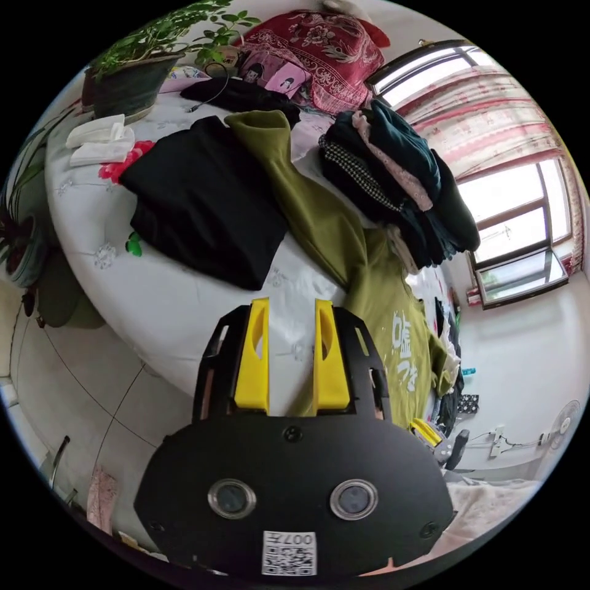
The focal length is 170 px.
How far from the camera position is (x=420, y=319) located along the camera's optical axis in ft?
2.50

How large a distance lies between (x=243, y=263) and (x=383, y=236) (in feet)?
1.85

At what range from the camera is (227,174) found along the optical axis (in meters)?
0.28

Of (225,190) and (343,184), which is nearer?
(225,190)

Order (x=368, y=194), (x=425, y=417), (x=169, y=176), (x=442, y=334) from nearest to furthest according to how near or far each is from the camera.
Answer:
1. (x=169, y=176)
2. (x=368, y=194)
3. (x=425, y=417)
4. (x=442, y=334)

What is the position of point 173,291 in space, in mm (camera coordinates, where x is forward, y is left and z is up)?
(218, 183, 12)

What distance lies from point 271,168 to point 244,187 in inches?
3.03

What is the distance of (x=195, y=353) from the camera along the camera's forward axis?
0.22 meters

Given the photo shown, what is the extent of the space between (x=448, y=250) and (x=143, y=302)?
113.8cm

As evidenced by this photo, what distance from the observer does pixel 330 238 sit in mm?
431

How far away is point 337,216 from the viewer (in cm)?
44.9

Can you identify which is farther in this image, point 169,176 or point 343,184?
point 343,184

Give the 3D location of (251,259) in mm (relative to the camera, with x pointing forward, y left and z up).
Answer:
(269, 75, 64)

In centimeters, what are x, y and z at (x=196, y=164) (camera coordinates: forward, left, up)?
(23.6, 19.3, 25.7)

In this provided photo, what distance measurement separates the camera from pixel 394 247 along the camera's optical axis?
78.9 cm

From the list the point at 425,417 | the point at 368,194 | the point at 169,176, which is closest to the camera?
the point at 169,176

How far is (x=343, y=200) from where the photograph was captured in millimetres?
588

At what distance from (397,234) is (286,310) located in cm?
73.4

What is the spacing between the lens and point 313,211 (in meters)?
0.40

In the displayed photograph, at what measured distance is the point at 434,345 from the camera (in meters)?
0.75

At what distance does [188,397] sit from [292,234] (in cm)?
38.4

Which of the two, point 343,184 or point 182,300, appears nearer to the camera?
point 182,300

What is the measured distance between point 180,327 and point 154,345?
4.7 cm
